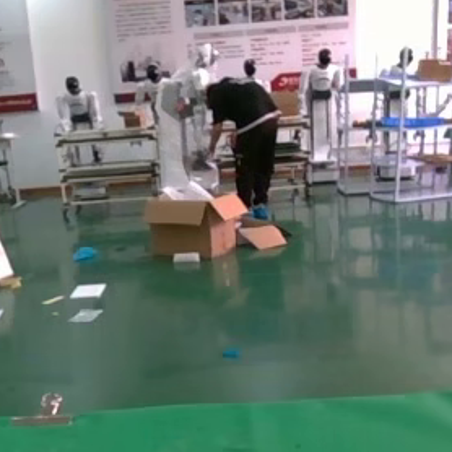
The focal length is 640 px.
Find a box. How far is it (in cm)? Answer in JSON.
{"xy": [184, 225], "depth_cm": 449.5}
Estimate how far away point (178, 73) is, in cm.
582.5
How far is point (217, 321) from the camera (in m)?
3.481
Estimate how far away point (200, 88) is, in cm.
573.3
